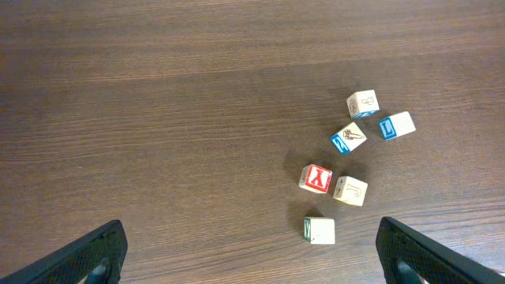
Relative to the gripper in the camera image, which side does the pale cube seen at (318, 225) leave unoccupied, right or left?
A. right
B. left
B
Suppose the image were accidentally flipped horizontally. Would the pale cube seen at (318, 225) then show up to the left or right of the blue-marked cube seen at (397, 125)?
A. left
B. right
B
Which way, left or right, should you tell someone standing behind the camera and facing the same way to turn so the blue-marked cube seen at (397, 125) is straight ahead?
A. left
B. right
B
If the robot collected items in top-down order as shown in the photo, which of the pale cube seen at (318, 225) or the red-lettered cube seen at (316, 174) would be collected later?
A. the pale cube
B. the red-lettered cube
A
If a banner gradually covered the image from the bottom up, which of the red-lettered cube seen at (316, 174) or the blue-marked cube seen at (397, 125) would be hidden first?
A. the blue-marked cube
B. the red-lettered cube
B
